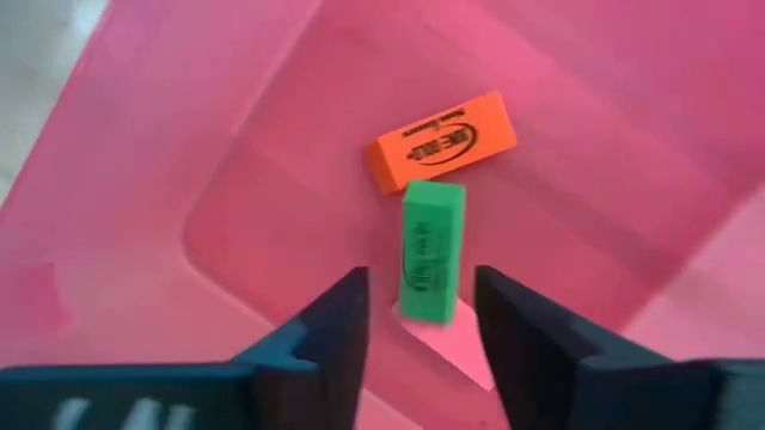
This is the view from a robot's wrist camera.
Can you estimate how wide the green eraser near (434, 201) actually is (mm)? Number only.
19
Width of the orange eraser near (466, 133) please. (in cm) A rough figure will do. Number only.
2
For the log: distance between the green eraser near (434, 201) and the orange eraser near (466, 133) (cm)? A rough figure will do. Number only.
3
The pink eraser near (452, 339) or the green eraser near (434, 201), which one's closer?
green eraser
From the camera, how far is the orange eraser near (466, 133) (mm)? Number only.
134
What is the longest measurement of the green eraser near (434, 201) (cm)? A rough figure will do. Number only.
5
